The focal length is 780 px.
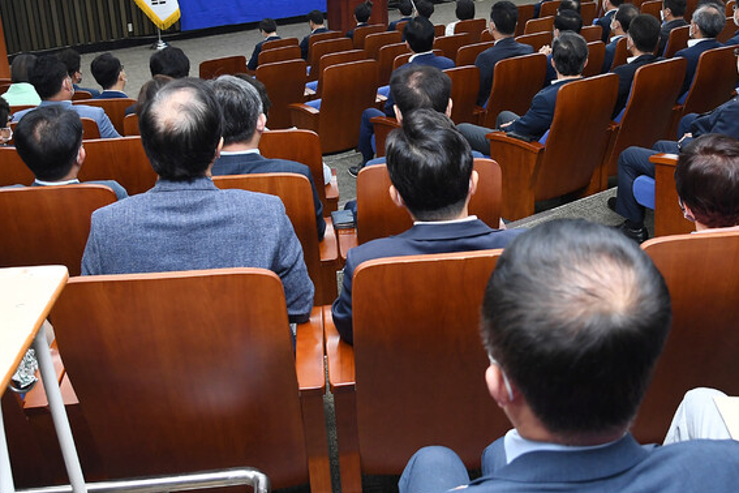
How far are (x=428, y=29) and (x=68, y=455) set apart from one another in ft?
14.3

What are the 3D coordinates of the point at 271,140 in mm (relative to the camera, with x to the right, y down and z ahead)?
(-434, -483, 3569)

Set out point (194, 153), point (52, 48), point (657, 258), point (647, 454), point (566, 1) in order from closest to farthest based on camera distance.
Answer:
point (647, 454) → point (657, 258) → point (194, 153) → point (566, 1) → point (52, 48)

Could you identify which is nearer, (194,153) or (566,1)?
(194,153)

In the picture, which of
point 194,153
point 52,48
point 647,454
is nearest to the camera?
point 647,454

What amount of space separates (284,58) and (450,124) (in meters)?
5.17

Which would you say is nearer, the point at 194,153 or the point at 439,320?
the point at 439,320

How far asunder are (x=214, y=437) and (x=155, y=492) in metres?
0.18

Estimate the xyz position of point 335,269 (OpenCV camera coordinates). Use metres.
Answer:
(-0.12, 0.08, 3.03)

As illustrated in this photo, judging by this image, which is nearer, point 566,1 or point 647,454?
point 647,454

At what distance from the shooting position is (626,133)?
4.31 metres

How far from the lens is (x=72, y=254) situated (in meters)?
2.73

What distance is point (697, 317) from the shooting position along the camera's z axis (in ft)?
6.15

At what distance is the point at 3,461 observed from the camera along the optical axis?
57.6 inches

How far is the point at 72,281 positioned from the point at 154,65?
405 cm

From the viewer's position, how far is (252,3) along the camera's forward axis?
11.7 meters

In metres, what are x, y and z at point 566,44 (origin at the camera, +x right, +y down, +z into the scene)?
(1.10, -1.13, 4.21)

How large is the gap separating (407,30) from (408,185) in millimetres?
3760

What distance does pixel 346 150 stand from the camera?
5.98m

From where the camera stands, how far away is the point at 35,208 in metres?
2.61

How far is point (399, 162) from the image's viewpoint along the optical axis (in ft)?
6.81

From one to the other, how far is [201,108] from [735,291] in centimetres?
148

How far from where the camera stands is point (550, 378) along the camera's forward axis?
0.96m
